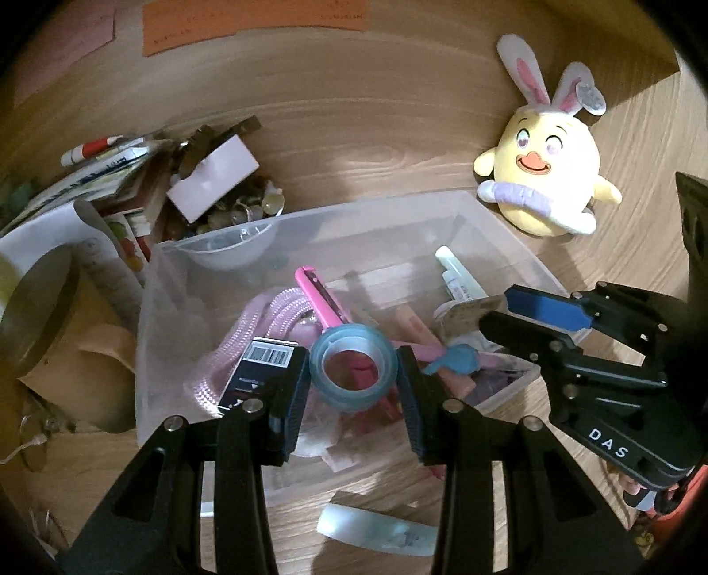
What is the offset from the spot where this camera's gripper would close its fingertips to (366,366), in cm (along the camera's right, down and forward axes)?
(0.7, 0.8, 0.9)

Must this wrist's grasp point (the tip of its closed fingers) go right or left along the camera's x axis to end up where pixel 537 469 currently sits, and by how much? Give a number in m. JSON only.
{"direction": "right", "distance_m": 0.047}

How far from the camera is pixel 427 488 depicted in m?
0.130

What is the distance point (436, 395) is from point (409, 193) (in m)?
0.316

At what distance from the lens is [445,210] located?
0.746 feet

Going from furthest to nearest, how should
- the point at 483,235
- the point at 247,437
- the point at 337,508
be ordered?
the point at 483,235 → the point at 337,508 → the point at 247,437

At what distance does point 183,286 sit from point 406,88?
29.3cm

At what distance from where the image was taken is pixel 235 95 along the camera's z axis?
0.611 feet

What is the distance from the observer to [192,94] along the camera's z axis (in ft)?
0.546

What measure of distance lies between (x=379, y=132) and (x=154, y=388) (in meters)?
0.309

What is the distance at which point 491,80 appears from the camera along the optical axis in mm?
247

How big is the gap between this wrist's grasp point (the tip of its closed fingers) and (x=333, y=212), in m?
0.103

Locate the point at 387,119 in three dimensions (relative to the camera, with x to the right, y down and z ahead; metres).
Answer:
(0.037, -0.186, 0.261)

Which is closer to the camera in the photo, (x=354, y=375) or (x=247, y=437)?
(x=247, y=437)

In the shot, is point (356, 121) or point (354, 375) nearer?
point (354, 375)

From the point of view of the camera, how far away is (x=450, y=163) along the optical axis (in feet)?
1.106

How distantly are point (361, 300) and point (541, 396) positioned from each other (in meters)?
0.177

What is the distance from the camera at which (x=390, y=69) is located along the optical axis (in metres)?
0.217

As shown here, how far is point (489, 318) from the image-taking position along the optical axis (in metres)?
0.134

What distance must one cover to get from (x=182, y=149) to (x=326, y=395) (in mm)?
240

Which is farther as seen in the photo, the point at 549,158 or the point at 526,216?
the point at 526,216

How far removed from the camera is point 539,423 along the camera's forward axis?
0.061 metres

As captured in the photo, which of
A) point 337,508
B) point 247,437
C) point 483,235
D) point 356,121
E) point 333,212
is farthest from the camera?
point 356,121

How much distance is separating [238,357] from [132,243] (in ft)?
0.387

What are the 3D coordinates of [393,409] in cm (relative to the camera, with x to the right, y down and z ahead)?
(2.1, 6.6, 13.3)

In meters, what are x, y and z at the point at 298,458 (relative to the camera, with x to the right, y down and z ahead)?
(-0.034, 0.106, 0.140)

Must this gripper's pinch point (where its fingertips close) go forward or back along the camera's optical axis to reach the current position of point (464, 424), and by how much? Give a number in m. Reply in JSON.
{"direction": "back", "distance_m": 0.064}
